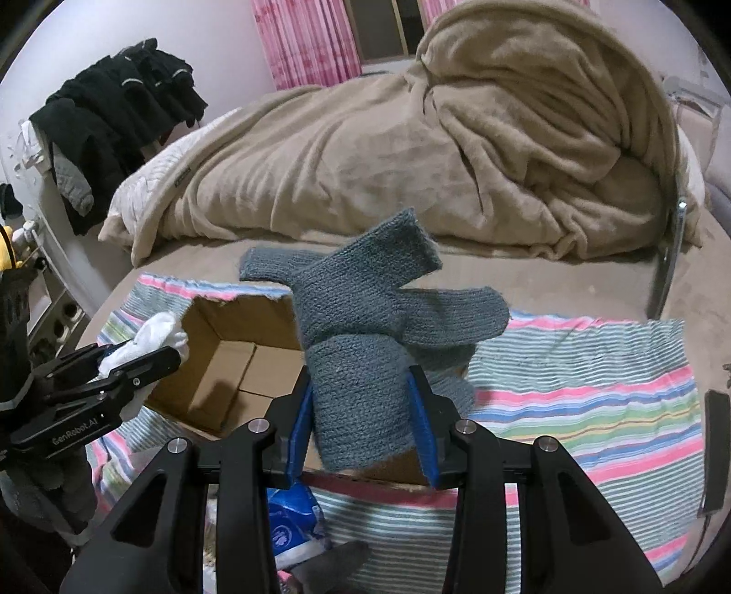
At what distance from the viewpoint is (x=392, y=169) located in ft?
1.117

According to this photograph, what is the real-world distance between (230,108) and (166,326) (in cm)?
256.0

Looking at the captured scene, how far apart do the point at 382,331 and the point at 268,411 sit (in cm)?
5.4

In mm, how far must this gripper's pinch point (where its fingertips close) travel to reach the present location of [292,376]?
138

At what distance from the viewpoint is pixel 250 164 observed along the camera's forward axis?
1.380 ft

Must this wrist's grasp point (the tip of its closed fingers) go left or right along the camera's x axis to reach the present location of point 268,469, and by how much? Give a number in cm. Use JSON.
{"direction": "left", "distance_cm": 2.6}

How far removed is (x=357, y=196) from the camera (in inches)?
14.67

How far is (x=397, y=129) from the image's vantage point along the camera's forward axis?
331mm

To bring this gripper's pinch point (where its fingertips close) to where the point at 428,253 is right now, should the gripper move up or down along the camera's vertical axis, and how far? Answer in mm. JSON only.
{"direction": "up", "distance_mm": 55}

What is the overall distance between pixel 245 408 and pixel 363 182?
31.0cm

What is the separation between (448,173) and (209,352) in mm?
355

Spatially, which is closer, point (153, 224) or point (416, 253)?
point (416, 253)

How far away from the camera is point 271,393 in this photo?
9.40 inches

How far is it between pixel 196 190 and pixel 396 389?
55.6 cm

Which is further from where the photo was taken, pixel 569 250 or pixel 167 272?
pixel 167 272

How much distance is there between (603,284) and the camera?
0.280 metres

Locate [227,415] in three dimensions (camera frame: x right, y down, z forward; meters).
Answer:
(-0.127, 0.109, 0.229)

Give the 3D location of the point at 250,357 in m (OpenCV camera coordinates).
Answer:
(-0.113, 0.059, 0.267)

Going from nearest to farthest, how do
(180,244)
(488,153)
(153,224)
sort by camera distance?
(488,153)
(153,224)
(180,244)

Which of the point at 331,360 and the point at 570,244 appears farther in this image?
the point at 570,244

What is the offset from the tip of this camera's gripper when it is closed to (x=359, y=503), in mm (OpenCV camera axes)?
(-3, 105, 29)

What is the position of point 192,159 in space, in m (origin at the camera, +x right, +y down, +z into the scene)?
(-0.358, -0.297, 0.464)

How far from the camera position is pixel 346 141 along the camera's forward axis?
358mm

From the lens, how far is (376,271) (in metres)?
0.115

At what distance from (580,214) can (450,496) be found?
358 mm

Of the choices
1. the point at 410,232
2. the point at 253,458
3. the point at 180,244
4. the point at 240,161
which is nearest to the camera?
the point at 253,458

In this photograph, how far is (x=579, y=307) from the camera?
0.873ft
